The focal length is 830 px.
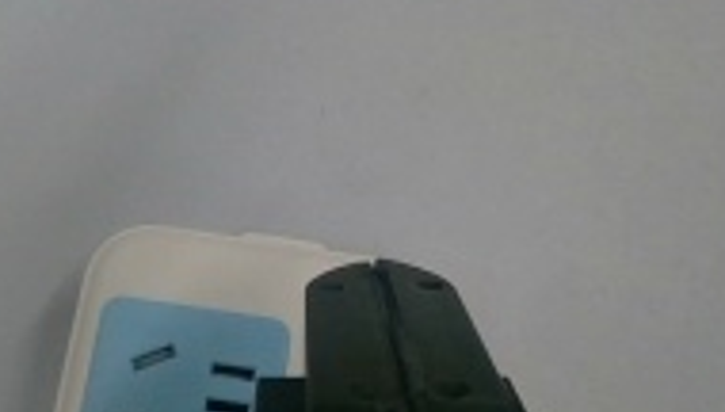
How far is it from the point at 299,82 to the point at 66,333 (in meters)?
0.079

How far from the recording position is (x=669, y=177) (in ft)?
0.667

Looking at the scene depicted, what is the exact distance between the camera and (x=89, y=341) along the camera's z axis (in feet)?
0.469

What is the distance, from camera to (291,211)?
0.188m

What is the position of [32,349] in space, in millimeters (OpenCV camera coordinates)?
(-70, 30, 169)

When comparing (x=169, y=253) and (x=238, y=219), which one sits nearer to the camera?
(x=169, y=253)

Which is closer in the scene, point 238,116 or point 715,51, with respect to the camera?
point 238,116

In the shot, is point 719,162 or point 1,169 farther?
point 719,162

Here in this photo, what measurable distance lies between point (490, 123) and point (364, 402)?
13.6 cm

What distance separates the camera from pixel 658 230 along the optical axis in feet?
0.650

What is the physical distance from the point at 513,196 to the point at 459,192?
0.013 metres

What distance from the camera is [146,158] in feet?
0.615

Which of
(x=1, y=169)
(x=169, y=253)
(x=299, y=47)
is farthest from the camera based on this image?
(x=299, y=47)

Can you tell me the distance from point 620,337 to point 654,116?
2.23 inches

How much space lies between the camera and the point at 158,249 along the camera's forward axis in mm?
151

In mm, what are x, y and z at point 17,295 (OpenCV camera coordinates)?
(-75, 19, 172)

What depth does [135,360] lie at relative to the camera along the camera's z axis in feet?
0.469

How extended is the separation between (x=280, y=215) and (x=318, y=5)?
0.055m

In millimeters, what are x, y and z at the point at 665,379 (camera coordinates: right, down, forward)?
(67, 39, 186)

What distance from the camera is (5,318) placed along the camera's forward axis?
0.559 feet

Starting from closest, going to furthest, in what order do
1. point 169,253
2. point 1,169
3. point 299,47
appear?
point 169,253, point 1,169, point 299,47

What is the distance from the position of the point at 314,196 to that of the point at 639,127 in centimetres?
8.1

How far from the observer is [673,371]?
18.6cm
